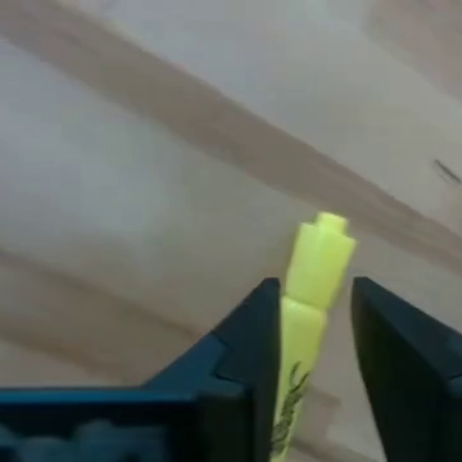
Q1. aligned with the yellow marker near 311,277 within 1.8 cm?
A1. Yep

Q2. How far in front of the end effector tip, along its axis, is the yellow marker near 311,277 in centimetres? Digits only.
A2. 2.6

